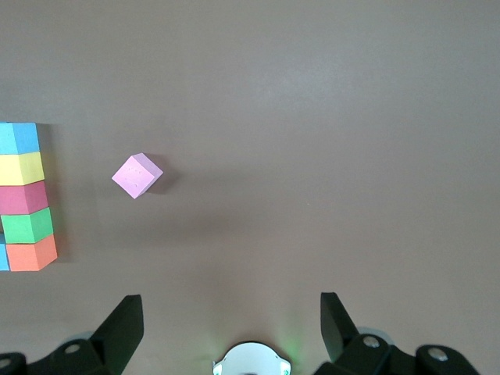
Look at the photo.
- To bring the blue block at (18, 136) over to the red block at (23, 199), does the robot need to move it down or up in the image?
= down
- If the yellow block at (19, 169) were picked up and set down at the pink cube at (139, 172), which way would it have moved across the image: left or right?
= right
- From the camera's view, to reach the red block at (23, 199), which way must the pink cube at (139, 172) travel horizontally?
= left
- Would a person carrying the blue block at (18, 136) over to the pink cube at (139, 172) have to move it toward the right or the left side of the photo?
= right
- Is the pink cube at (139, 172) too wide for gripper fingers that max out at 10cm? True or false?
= False
